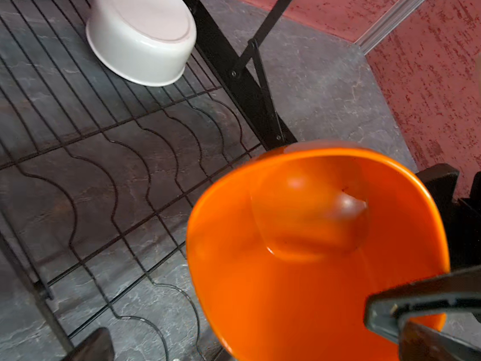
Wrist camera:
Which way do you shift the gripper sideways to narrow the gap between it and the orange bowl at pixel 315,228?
right
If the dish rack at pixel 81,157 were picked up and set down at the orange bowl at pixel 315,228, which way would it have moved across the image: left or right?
right
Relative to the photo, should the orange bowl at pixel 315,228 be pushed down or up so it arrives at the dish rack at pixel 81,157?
up
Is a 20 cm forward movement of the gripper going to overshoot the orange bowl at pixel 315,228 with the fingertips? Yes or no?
yes
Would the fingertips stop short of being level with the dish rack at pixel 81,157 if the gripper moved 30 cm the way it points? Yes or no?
no
